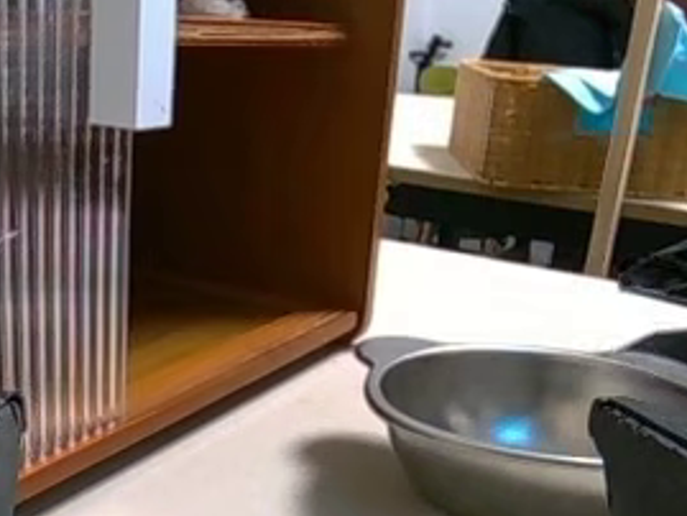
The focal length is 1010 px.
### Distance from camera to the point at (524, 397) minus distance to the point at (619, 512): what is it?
About 0.337 meters further away.

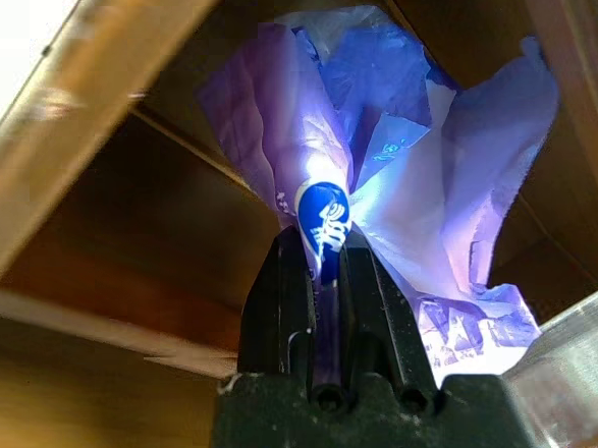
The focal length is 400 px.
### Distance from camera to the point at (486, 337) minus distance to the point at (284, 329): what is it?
About 0.045 meters further away.

